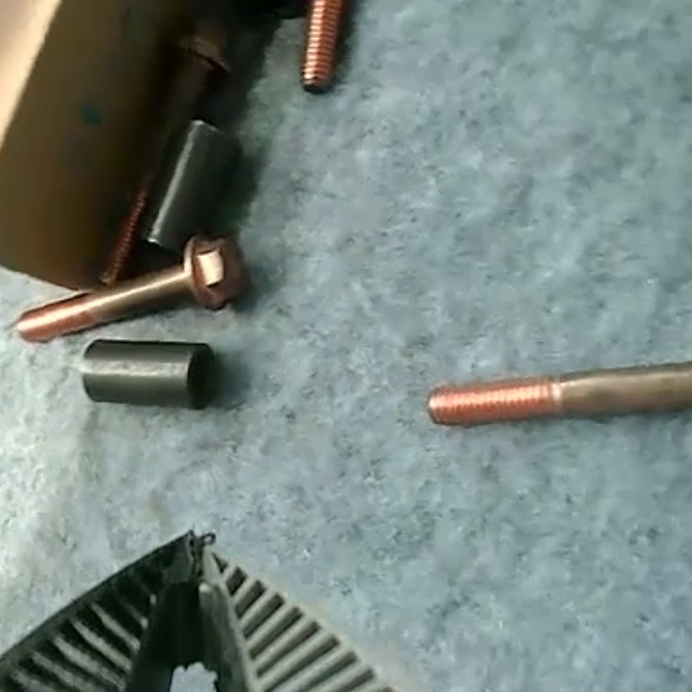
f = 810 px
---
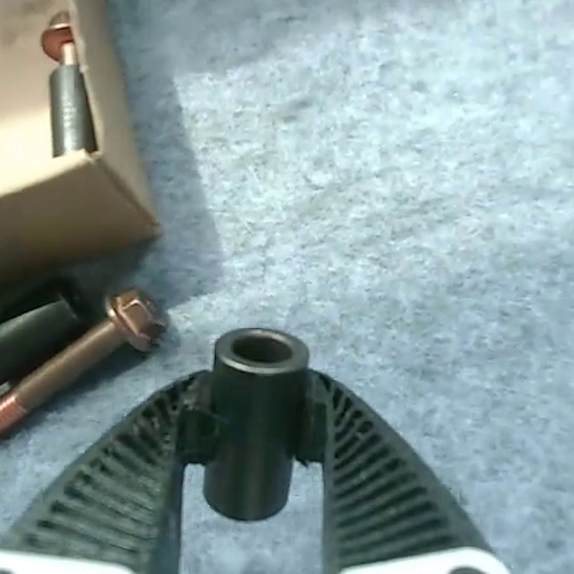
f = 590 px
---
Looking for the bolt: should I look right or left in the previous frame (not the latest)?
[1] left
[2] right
1
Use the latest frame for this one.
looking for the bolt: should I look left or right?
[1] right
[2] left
2
